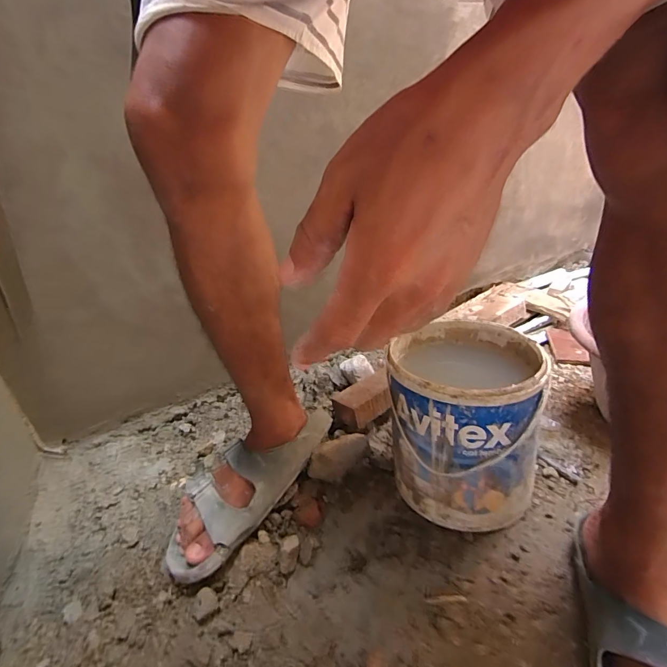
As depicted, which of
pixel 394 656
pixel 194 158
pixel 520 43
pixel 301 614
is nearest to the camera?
pixel 520 43

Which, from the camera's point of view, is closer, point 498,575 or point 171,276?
point 498,575

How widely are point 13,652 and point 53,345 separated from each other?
33.6 centimetres

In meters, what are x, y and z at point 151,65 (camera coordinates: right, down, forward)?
(-0.136, -0.200, 0.292)

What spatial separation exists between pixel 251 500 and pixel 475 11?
2.920ft

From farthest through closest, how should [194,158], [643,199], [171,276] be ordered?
[171,276] > [194,158] > [643,199]

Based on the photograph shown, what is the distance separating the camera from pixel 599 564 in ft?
1.235

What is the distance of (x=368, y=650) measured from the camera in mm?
401

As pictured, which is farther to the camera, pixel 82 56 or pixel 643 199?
pixel 82 56

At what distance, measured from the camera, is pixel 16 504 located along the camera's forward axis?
52.5 cm

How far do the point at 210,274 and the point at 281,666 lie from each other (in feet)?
1.206

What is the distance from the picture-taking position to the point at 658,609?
0.329 meters

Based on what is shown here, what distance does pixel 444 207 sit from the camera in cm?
15.9

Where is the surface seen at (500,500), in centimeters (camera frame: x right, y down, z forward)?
(18.4, 18.2, 45.6)

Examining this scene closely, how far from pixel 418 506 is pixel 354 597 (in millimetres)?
120

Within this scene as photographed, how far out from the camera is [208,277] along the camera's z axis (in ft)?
1.296

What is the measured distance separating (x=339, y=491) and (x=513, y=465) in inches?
8.74

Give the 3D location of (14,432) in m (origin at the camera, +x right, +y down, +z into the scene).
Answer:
(-0.437, 0.133, 0.571)

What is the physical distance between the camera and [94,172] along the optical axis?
1.735 feet

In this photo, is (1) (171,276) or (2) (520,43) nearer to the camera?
(2) (520,43)

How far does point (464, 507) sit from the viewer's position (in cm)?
46.5

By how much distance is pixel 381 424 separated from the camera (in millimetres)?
669

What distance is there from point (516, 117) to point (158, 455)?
670 mm
